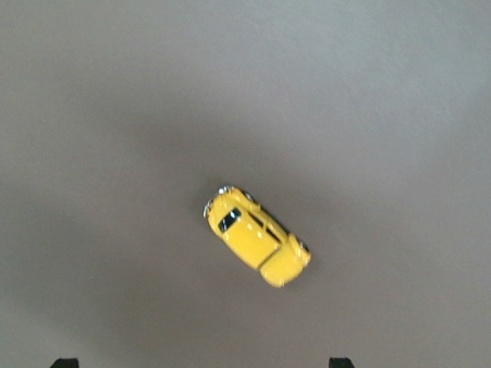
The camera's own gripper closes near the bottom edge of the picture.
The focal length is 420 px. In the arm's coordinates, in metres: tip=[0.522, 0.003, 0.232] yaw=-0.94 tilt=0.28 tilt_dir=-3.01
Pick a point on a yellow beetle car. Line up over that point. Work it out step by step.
Yellow beetle car: at (236, 218)
Spot straight below the gripper: (255, 188)
Gap right in the image ≈ -0.014 m
Gap up in the image ≈ -0.018 m
Image right, in the arm's axes = (cos(yaw), sin(yaw)) = (cos(-0.94), sin(-0.94)) = (0.590, -0.808)
Image up, in the arm's axes = (-sin(yaw), cos(yaw)) = (0.808, 0.590)
Move = gap right * image right + gap up * image up = -0.014 * (0.590, -0.808) + (-0.018) * (0.808, 0.590) = (-0.023, 0.001) m
Target = tip + move = (0.522, 0.003) + (-0.023, 0.001) = (0.499, 0.004) m
Distance to move = sqrt((-0.023)^2 + 0.001^2) = 0.023 m
Lined up before moving (within 0.02 m)? 0.023 >= 0.02, so no
